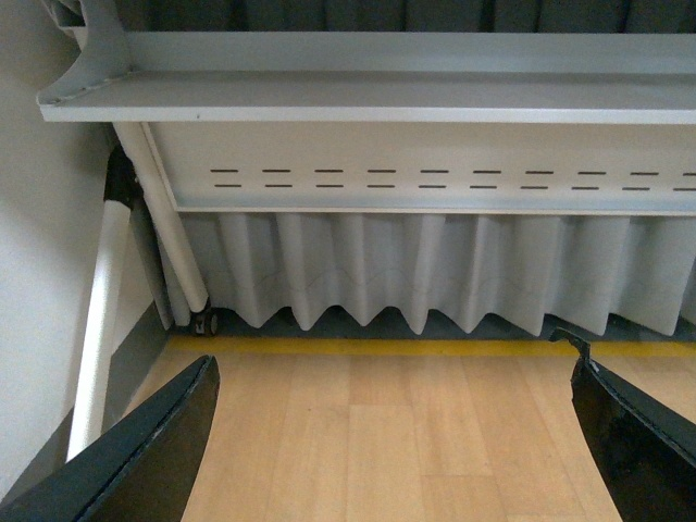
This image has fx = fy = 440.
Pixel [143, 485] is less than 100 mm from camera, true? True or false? True
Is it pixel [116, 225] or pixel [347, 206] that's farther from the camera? Pixel [347, 206]
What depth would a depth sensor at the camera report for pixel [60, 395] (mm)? 645 mm
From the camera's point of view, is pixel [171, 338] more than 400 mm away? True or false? True
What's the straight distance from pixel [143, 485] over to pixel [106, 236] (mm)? 685 mm
